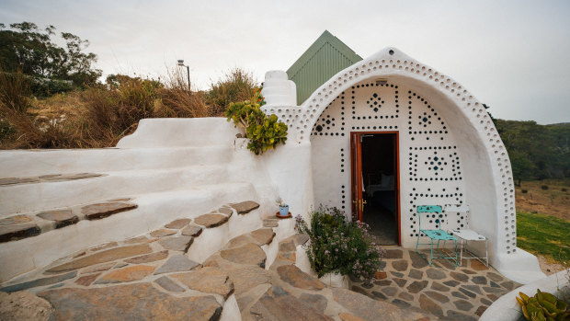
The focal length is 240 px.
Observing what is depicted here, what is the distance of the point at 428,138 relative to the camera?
5.71 meters

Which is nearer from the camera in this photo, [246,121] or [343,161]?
[246,121]

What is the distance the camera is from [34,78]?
9.89 metres

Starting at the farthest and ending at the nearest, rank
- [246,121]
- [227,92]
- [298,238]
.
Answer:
1. [227,92]
2. [246,121]
3. [298,238]

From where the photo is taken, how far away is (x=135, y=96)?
5.52 metres

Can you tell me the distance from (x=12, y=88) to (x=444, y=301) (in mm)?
9050

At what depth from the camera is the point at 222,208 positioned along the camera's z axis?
130 inches

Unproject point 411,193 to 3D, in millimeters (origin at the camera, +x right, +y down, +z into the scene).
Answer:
(3062, 802, 5727)

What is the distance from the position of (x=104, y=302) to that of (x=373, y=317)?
200 centimetres

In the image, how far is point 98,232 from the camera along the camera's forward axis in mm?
2264

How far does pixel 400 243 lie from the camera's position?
19.0ft

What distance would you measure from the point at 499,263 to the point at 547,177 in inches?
957

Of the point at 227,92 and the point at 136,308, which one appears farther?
the point at 227,92

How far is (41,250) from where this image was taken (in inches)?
74.0

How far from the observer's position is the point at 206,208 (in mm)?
3129

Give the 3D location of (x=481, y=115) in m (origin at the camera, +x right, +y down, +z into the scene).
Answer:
(4.05, -0.93, 4.88)

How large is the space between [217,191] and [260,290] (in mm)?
1657

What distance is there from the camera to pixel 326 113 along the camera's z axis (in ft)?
18.9

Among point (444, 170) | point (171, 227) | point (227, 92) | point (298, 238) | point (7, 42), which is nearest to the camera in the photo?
point (171, 227)

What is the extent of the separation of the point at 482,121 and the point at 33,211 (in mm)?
7077

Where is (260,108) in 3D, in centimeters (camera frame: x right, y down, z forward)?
(-48, -101, 466)

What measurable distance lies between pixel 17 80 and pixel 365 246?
7745 mm

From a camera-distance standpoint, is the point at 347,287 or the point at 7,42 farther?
the point at 7,42
